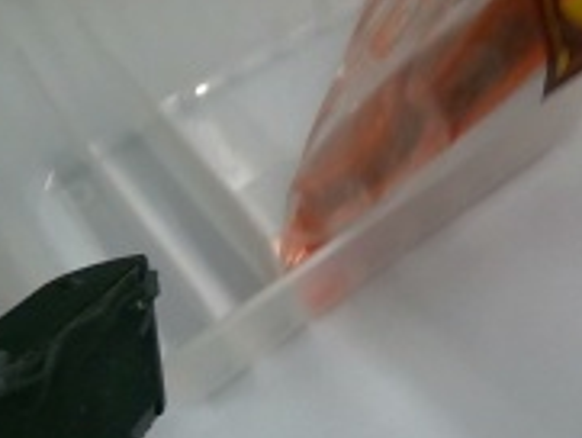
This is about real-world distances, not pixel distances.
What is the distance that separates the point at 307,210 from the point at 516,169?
8.8cm

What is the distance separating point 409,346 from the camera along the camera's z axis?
0.808 feet

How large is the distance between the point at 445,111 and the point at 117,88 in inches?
6.52

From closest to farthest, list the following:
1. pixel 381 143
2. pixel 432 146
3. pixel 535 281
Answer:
1. pixel 432 146
2. pixel 381 143
3. pixel 535 281

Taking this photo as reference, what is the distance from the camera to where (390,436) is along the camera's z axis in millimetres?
230

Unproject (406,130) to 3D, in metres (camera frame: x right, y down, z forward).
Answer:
(0.035, -0.026, 0.207)

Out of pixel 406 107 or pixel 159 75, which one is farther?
pixel 159 75

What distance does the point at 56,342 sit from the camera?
0.240 ft

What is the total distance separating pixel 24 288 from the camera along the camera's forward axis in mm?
289

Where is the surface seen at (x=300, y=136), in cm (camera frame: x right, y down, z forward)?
(0.6, -3.6, 31.0)

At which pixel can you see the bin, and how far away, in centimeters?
(117, 111), 31.6 centimeters

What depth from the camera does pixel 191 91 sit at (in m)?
0.329

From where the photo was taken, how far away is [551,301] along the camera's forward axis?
246 millimetres

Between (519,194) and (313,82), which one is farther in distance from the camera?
(313,82)

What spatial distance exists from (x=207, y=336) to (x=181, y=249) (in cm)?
8.3

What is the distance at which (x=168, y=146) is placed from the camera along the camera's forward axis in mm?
318

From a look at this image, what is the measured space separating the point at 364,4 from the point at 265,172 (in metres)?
0.092

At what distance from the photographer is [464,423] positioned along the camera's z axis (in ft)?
0.747

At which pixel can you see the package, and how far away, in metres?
(454, 62), 0.184 metres
